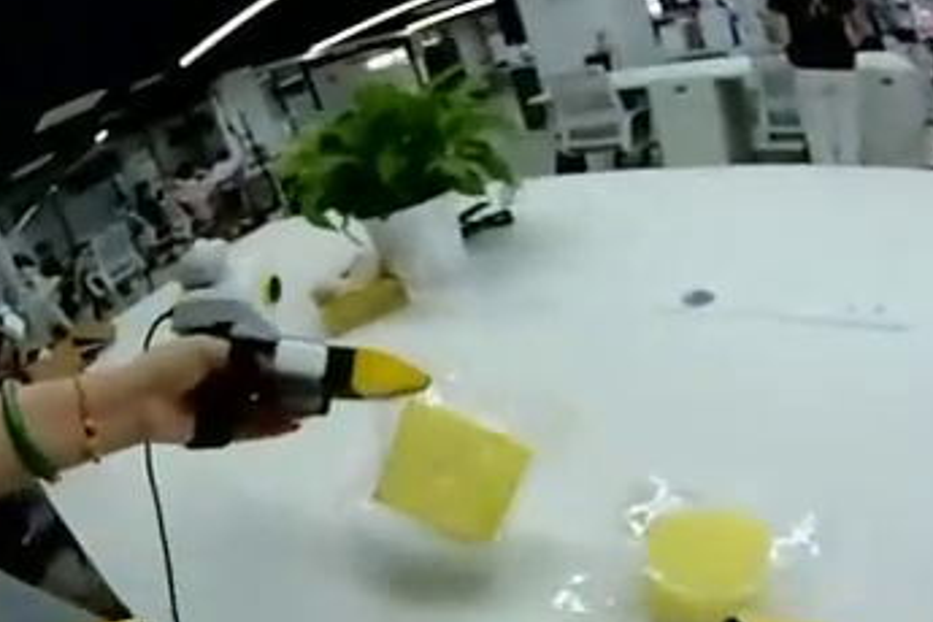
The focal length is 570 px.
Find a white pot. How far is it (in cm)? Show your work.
Pixel: (417, 242)
Edge pixels: (382, 258), (460, 233)
Size in pixels = √((460 − 382)² + (258 − 233)²) = 82 px
True size ≈ 12.6 cm
Depth = focal length × true size ÷ size in pixels = 570 × 12.6 ÷ 82 = 87.6 cm
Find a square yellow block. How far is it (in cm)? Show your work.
Pixel: (452, 469)
Edge pixels: (390, 447), (512, 500)
Size in pixels = √((512 − 390)² + (500 − 447)²) = 133 px
True size ≈ 8.3 cm
Depth = focal length × true size ÷ size in pixels = 570 × 8.3 ÷ 133 = 35.6 cm
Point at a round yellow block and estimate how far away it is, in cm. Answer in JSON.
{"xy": [707, 566], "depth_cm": 27.7}
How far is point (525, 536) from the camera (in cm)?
39.3
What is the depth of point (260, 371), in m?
0.358
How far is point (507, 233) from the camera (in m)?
0.991
